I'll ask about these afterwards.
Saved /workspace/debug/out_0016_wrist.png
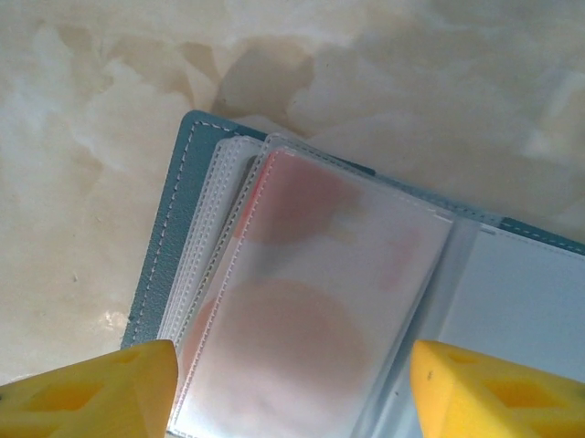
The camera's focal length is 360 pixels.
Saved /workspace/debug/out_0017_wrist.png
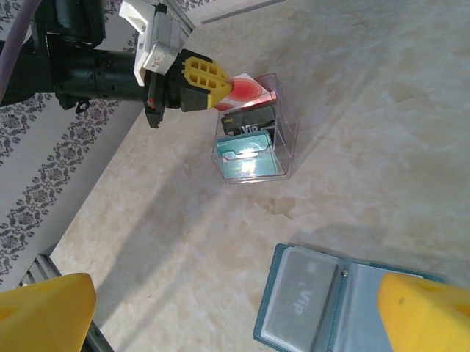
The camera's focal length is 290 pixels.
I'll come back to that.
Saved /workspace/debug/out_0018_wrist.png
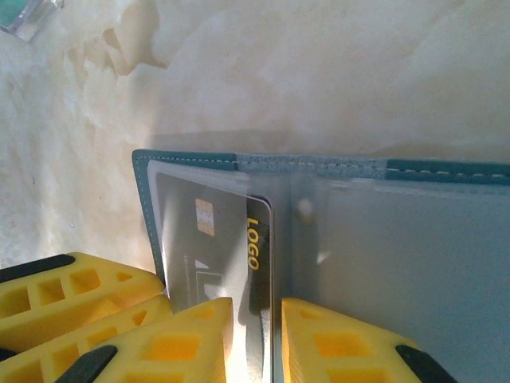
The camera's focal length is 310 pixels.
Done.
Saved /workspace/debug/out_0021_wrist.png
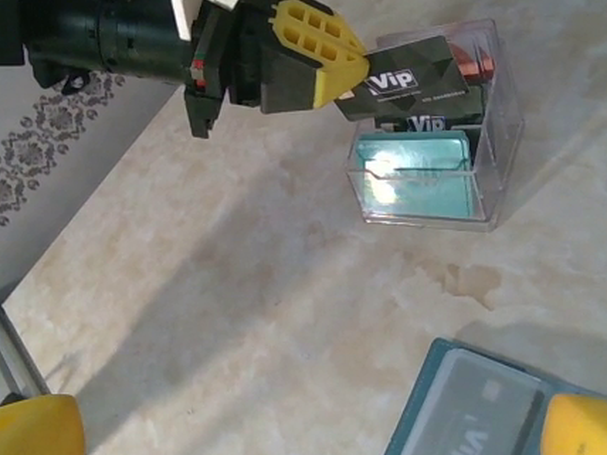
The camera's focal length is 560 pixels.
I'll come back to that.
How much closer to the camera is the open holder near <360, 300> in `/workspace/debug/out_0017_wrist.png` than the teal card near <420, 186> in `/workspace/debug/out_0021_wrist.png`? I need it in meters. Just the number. 0.133
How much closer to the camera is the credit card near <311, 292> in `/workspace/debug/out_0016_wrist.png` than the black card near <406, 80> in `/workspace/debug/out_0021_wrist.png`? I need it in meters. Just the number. 0.231
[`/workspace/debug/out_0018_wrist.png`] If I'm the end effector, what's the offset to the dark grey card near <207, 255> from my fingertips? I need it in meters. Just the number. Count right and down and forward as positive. -0.016, -0.012, 0.013
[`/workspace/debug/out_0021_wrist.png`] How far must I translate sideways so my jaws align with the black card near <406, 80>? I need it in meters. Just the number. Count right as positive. 0.058
